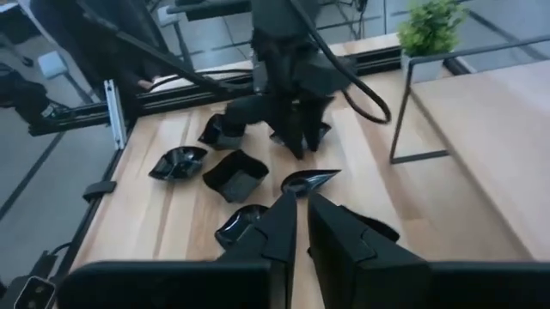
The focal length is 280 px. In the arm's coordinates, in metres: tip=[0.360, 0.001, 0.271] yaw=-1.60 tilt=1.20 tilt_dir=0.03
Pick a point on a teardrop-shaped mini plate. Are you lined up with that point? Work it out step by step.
Teardrop-shaped mini plate: pixel (302, 181)
Going straight down, the gripper lands: below the picture
Offset right in the picture ≈ -0.006 m
Offset up in the picture ≈ 0.232 m
Picture right, in the arm's axes = (cos(yaw), sin(yaw)) = (cos(-1.60), sin(-1.60)) = (-0.029, -1.000)
Picture up, in the arm's axes = (-sin(yaw), cos(yaw)) = (1.000, -0.029)
Move = offset right × picture right + offset up × picture up = -0.006 × (-0.029, -1.000) + 0.232 × (1.000, -0.029) = (0.232, -0.001) m
Goal = tip + move = (0.360, 0.001) + (0.232, -0.001) = (0.592, 0.000) m
Distance to move = √(0.232² + (-0.001)²) = 0.232 m
Lined up (within 0.02 m)? 0.232 ≥ 0.02, so no
